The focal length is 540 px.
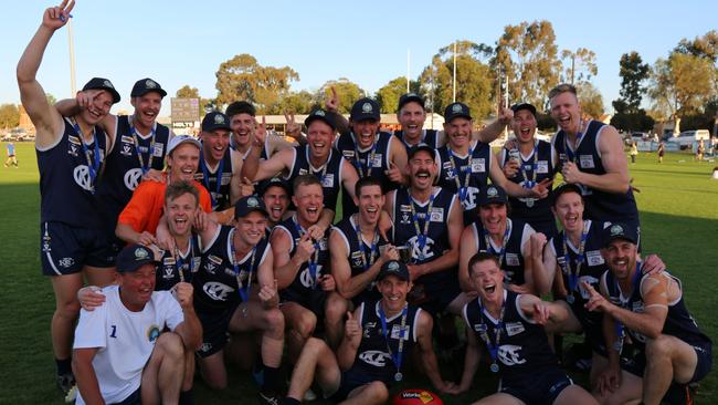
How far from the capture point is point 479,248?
5.27 metres

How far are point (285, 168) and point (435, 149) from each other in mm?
1697

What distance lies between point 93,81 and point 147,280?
2143 mm

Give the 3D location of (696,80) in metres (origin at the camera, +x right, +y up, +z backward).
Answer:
(40.20, 14.54, -64.88)

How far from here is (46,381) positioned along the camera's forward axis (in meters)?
5.00

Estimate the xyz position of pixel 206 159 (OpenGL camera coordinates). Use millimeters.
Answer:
(-1604, 446, -5711)

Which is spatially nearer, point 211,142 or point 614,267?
point 614,267

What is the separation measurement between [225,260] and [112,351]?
4.44 feet

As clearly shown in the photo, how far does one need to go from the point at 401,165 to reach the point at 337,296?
1.83m

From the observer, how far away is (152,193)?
16.1ft

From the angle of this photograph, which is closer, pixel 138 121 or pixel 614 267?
pixel 614 267

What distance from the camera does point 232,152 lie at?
594cm

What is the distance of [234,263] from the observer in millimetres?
4855

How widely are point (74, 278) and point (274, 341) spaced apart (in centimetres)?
188

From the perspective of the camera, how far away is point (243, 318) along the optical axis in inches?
197

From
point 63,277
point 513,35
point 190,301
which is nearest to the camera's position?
point 190,301

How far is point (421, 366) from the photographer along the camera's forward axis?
16.8 feet

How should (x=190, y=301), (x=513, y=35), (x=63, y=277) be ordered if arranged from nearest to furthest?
(x=190, y=301), (x=63, y=277), (x=513, y=35)

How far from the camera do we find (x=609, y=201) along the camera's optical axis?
18.3 ft

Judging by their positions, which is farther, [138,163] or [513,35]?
[513,35]

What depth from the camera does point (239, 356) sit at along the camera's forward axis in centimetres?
537

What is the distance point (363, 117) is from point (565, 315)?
2.88 metres

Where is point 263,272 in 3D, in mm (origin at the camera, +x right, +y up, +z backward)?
(-844, -620, -4812)
